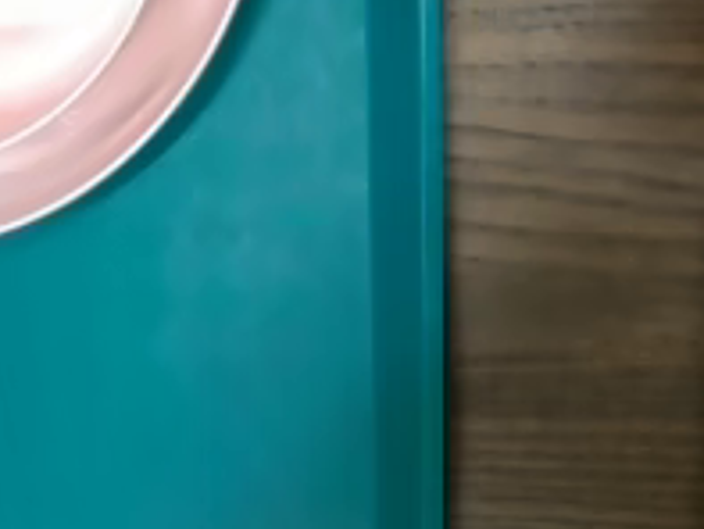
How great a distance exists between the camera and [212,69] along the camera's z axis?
28.3cm

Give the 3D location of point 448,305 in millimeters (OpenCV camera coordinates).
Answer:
(21, 10, 285)

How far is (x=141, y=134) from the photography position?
0.26 metres

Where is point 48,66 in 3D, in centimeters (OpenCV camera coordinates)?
(-7.5, -4.9, 27.8)

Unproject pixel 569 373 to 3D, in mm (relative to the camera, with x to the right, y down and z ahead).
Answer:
(49, 26, 286)

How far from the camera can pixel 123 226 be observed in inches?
11.42

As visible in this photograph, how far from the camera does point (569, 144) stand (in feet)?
0.92

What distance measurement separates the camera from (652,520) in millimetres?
288

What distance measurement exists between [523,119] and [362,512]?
102 mm

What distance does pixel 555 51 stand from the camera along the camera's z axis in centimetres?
27.7

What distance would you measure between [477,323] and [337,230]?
1.56 inches

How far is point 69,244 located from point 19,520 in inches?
3.03

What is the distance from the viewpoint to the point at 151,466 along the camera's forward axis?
0.973ft

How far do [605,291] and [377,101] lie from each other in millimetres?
68

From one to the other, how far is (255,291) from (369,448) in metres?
0.05

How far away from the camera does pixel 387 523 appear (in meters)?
0.29

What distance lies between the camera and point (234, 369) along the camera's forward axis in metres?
0.29

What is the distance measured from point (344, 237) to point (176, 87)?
5.5 centimetres
